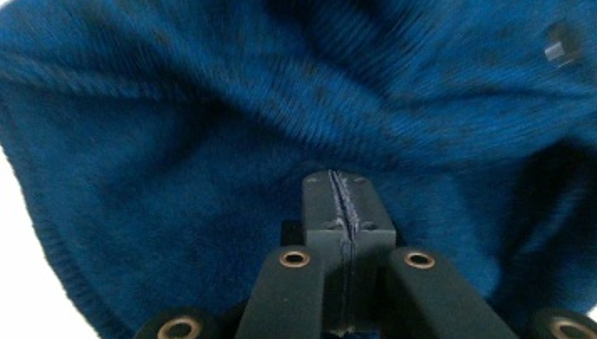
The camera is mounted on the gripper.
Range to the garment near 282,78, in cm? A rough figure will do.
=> 12 cm
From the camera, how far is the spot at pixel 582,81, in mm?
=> 137 mm
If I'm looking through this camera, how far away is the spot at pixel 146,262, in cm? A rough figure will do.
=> 12 cm
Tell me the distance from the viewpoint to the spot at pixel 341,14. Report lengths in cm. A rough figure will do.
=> 11 cm
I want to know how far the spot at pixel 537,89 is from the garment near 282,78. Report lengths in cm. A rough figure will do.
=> 9 cm
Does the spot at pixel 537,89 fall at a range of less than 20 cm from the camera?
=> yes
